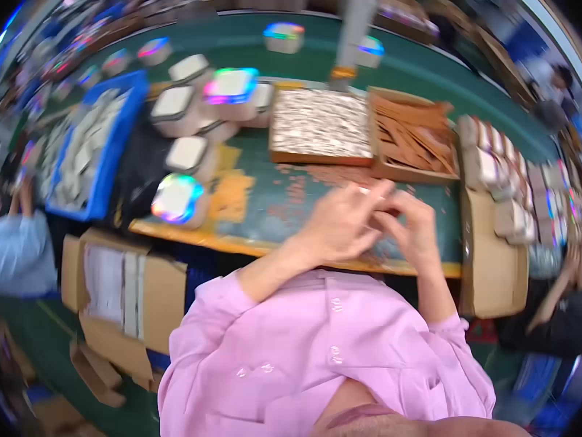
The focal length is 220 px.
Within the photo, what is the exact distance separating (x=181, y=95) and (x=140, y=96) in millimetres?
233

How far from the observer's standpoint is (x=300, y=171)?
44.7 cm

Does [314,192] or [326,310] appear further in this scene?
[314,192]

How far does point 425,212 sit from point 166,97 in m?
0.478

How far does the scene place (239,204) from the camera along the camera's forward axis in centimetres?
43.4

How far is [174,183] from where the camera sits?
0.368 meters

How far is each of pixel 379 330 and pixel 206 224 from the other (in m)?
0.360

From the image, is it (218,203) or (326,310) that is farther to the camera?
(218,203)

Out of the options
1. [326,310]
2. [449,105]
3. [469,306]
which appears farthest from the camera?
[449,105]

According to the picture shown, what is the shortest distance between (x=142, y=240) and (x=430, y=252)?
2.434ft

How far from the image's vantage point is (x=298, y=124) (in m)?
0.404

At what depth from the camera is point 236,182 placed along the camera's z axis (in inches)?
17.45

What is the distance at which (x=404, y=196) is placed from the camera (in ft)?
0.914

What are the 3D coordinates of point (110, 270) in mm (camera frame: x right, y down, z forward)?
(-661, 189, 601)

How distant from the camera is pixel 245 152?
451mm

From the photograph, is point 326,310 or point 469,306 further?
point 469,306

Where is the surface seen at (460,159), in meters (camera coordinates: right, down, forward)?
(0.399, -0.140, 0.401)

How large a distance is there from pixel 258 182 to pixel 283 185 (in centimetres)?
5.2

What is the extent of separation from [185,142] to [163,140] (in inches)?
2.59

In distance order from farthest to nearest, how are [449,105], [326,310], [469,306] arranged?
1. [449,105]
2. [469,306]
3. [326,310]

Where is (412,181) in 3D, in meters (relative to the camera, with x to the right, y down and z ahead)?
(0.267, -0.083, 0.437)

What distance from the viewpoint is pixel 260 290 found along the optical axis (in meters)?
0.300

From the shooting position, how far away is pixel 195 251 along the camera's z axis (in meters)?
0.782
